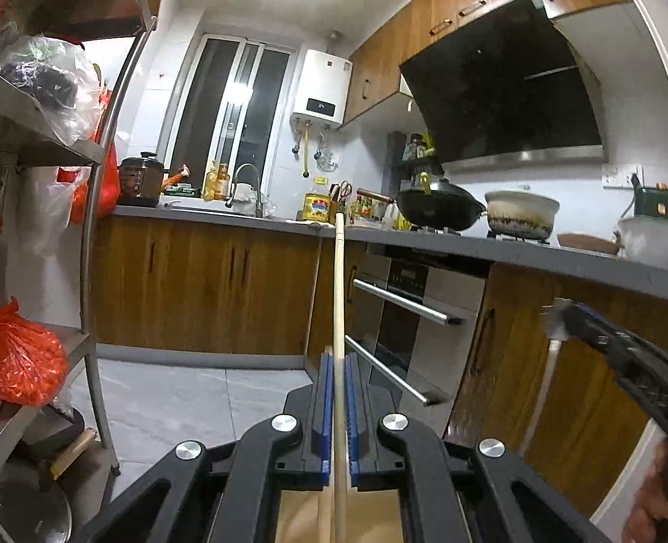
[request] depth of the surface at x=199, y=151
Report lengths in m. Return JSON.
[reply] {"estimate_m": 1.89}
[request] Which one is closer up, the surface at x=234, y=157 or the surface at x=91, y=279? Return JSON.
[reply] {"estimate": "surface at x=91, y=279"}
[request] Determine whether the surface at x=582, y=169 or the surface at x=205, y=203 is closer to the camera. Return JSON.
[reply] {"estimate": "surface at x=582, y=169"}
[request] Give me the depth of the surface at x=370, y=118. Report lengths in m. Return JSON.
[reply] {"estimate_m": 1.74}
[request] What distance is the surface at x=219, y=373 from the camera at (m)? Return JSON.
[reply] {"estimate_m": 1.42}
